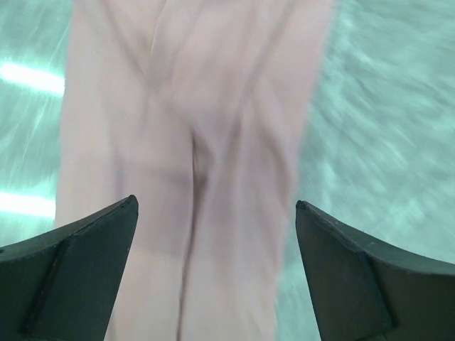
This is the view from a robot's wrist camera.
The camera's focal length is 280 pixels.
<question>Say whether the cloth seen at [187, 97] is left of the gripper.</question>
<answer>yes</answer>
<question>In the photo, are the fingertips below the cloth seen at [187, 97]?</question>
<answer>Yes.</answer>
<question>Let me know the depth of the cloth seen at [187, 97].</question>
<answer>The camera is separated from the cloth seen at [187, 97] by 24.9 cm.</answer>
